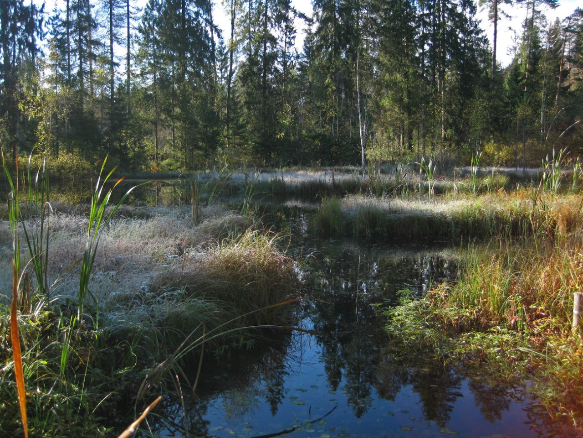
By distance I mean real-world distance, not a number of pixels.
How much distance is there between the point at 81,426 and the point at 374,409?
178 cm

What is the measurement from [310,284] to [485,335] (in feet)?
7.46

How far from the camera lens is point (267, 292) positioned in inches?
174

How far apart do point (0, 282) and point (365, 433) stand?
3125 millimetres

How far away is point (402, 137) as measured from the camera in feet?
90.4

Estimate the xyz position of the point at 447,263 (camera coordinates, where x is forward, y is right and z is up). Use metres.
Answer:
(6.57, 2.33, -0.67)

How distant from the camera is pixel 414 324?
405 centimetres

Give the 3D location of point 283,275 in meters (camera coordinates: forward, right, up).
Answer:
(4.68, -0.08, -0.60)

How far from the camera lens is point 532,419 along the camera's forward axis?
8.96ft

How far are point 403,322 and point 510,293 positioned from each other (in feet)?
3.37

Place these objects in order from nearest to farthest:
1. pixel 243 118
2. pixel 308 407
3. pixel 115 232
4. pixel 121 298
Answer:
pixel 308 407 → pixel 121 298 → pixel 115 232 → pixel 243 118

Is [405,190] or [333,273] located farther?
[405,190]

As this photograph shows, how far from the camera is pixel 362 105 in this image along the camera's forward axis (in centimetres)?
2489

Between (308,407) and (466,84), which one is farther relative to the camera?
(466,84)

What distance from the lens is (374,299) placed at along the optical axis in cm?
509

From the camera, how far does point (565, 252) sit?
4203mm

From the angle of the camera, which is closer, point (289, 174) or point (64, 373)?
point (64, 373)

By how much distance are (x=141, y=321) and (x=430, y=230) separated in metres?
6.46

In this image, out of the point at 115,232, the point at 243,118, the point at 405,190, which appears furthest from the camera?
the point at 243,118

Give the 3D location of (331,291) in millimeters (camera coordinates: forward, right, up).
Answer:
(5355, 490, -878)

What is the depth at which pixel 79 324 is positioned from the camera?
2.89 meters

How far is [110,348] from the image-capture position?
3010 millimetres

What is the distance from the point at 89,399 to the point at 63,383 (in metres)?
0.21
